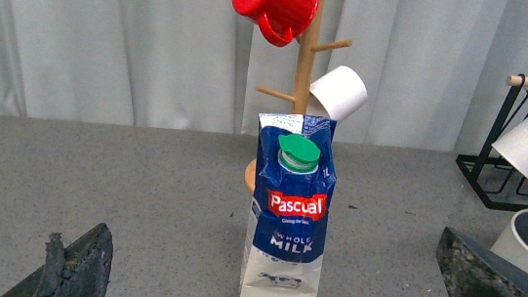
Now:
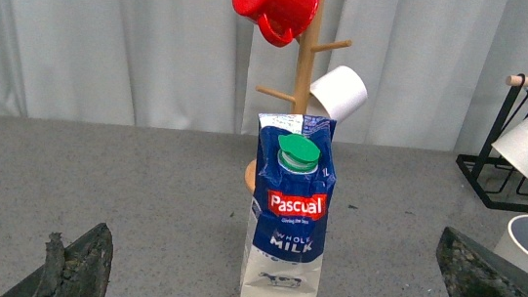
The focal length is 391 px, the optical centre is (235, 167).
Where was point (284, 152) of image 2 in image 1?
[284, 152]
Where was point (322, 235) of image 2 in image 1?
[322, 236]
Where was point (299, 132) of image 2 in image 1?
[299, 132]
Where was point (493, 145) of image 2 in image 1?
[493, 145]
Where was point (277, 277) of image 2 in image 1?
[277, 278]
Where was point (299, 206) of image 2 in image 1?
[299, 206]
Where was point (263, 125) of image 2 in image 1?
[263, 125]
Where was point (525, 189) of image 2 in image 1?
[525, 189]
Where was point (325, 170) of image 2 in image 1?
[325, 170]
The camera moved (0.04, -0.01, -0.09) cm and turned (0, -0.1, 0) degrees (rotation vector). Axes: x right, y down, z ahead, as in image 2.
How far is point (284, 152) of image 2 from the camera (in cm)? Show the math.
Same point in image 1: (284, 152)
Lens distortion: small
Corrected for the turn = (284, 152) rotated by (0, 0.1, 0) degrees = (285, 152)
Parallax in x = 285 - 284 = 1 px, too small to triangulate
Depth: about 29.4 cm
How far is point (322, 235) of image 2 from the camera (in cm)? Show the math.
Same point in image 1: (322, 236)
Lens distortion: small
Corrected for the turn = (322, 236) rotated by (0, 0.1, 0) degrees = (323, 236)
Parallax in x = 323 - 322 = 1 px, too small to triangulate
Depth: about 31.6 cm
